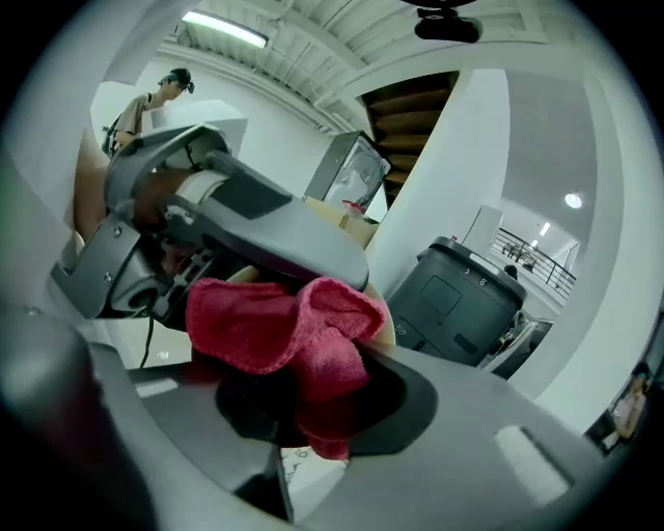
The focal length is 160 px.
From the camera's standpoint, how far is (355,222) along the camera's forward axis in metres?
0.77

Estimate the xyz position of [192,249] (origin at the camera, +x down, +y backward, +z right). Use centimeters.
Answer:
(-1.1, -10.6, -11.6)

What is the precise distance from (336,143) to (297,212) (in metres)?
1.94

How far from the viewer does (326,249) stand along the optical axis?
0.08 m

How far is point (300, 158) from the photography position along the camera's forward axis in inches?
103.77

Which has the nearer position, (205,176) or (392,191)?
(205,176)

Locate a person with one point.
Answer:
(146, 105)

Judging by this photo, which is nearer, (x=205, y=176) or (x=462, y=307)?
(x=205, y=176)

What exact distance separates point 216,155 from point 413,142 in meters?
2.25

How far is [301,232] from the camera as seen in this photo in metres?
0.07

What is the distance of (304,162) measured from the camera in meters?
2.71

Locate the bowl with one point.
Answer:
(386,335)

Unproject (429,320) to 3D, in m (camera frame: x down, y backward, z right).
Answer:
(0.260, -0.611, 0.440)

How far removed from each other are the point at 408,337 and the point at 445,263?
38.4cm

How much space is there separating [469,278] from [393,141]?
2.09 meters

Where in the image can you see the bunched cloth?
[296,335]

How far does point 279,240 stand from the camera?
0.07 metres

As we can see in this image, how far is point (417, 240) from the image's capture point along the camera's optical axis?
91.2 cm

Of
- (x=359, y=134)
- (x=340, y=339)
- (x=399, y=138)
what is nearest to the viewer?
(x=340, y=339)

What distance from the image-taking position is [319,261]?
0.07 meters
